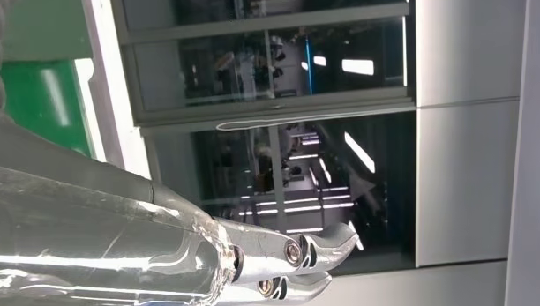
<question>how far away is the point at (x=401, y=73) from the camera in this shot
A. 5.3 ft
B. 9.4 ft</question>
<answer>B</answer>
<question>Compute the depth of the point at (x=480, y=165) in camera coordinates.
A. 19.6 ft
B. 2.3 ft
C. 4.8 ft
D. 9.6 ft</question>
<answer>D</answer>
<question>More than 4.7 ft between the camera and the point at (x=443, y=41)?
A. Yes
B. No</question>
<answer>A</answer>
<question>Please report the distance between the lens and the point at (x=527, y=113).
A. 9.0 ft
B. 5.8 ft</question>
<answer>A</answer>
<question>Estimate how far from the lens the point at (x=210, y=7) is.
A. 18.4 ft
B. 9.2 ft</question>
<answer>B</answer>
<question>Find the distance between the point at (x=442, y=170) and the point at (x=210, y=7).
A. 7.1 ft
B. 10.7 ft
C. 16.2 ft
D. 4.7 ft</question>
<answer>A</answer>
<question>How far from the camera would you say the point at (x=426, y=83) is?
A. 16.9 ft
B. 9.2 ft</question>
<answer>B</answer>
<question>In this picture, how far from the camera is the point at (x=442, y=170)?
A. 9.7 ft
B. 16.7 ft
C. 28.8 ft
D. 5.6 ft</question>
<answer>A</answer>
